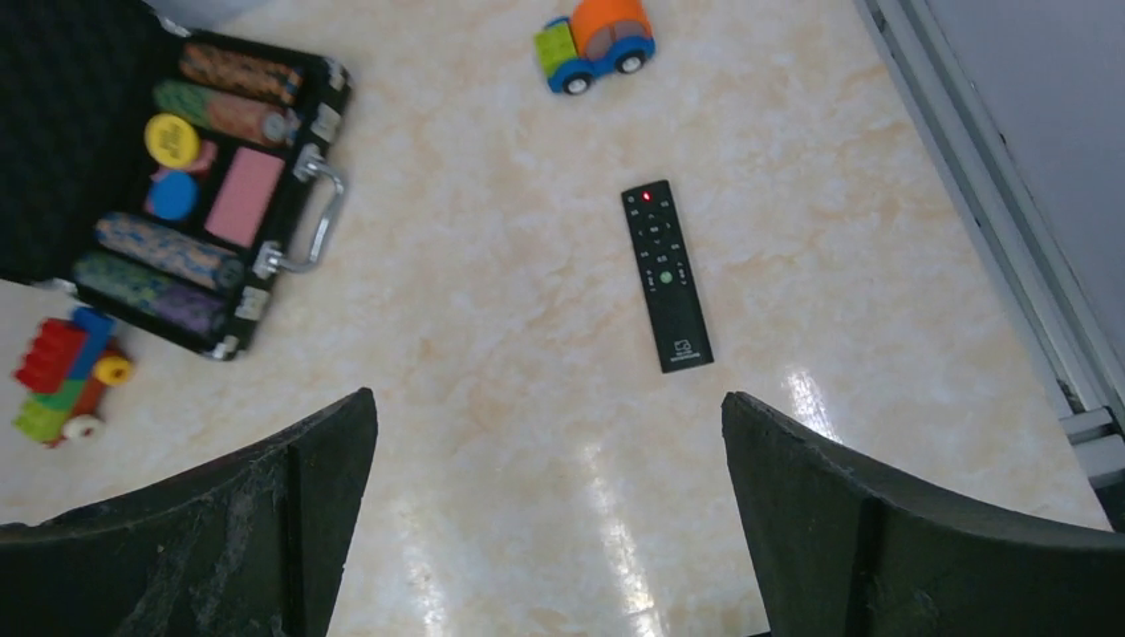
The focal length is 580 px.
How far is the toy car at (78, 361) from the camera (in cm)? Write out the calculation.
Physical size ≈ 13.2 cm
Endpoints: (36, 441), (104, 315)
Size in pixels = √((104 − 36)² + (441 − 315)²) = 143 px
Depth = focal length × physical size ÷ size in pixels = 580 × 13.2 ÷ 143 = 53.5 cm
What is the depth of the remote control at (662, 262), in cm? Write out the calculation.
Physical size ≈ 15.0 cm
Endpoints: (643, 186), (688, 366)
Size in pixels = √((688 − 643)² + (366 − 186)²) = 186 px
Depth = focal length × physical size ÷ size in pixels = 580 × 15.0 ÷ 186 = 46.8 cm
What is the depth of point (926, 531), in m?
0.067
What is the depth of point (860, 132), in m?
0.442
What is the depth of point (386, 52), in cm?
56.2
